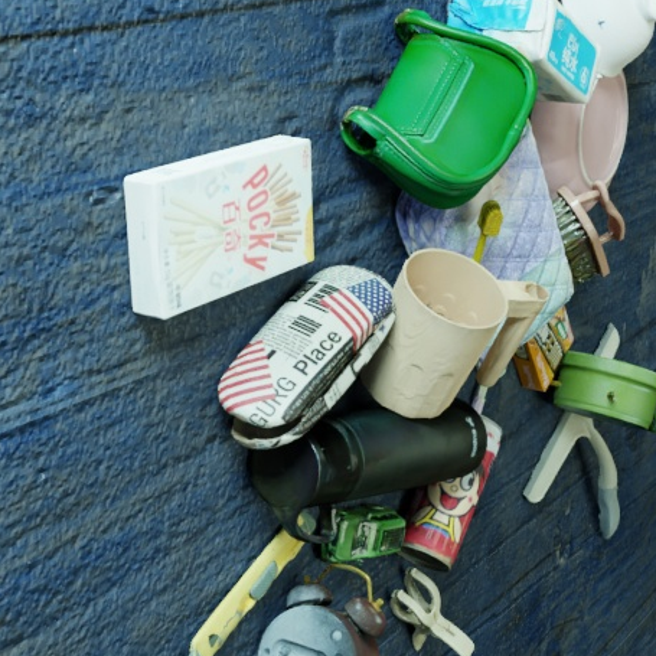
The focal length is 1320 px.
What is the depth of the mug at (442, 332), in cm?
100.9
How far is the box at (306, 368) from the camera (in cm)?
90.5
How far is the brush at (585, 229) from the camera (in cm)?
124.1
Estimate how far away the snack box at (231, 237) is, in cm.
83.4
